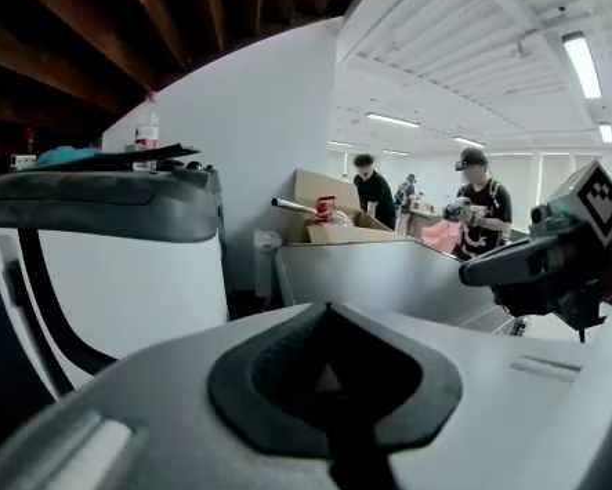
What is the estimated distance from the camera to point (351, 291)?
446 millimetres

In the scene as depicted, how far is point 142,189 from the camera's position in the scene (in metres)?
0.279

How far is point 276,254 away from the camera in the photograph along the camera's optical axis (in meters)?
0.629

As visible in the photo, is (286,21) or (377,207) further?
(377,207)

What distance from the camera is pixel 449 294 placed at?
0.420m

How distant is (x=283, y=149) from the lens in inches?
58.27

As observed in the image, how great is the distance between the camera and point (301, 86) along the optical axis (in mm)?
1326

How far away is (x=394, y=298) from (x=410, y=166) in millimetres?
6910

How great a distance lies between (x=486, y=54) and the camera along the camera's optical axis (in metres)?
1.149

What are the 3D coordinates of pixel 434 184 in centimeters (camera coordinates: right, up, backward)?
(378.3, 167.7, -527.7)

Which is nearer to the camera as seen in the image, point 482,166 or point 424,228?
point 482,166

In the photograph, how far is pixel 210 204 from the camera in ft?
1.393

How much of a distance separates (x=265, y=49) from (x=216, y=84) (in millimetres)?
476

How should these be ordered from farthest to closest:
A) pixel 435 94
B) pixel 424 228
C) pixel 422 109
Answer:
1. pixel 424 228
2. pixel 422 109
3. pixel 435 94

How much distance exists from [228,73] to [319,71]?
2.403 ft

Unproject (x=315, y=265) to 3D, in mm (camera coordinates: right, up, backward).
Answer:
(26, -57, -575)

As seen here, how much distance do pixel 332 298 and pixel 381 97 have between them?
378.9cm
